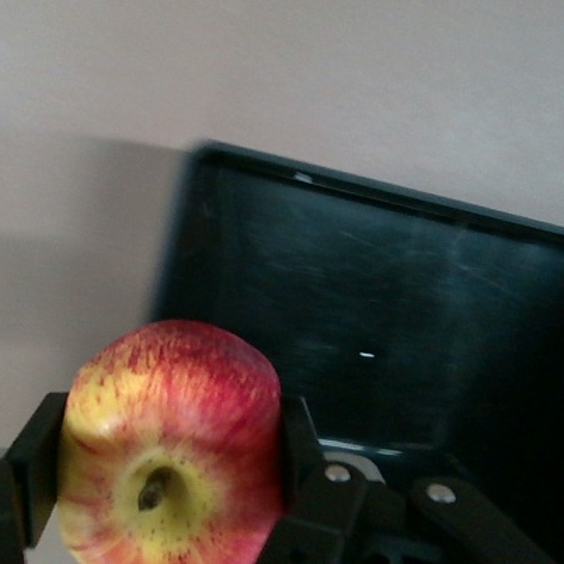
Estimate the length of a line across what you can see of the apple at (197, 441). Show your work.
True size ≈ 5.5 cm
Edges: (62, 441), (279, 441)
Size in the image = 279 - 62 = 217 px
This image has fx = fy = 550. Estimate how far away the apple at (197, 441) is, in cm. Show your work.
Distance = focal length * true size / size in the image = 550 * 5.5 / 217 = 13.9 cm
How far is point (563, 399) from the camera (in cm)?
38.5
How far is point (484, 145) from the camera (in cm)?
35.5
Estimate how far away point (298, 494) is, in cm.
11.0
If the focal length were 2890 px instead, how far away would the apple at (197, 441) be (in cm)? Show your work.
Distance = focal length * true size / size in the image = 2890 * 5.5 / 217 = 73.2 cm
